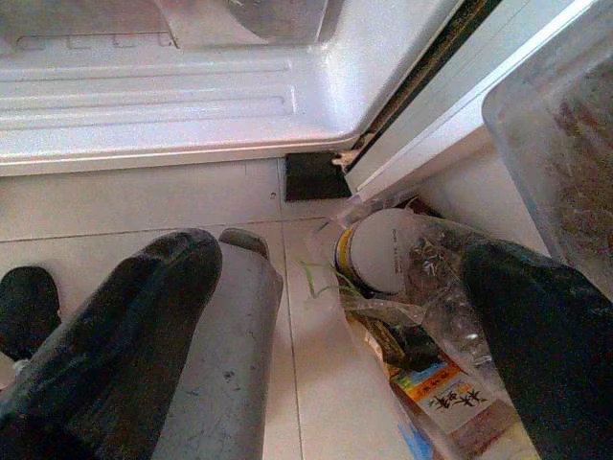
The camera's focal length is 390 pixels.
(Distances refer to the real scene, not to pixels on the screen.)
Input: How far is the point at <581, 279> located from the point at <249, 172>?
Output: 534 mm
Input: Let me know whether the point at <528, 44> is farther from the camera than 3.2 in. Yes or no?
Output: Yes
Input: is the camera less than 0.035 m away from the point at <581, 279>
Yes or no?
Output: No
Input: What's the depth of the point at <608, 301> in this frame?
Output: 68 mm
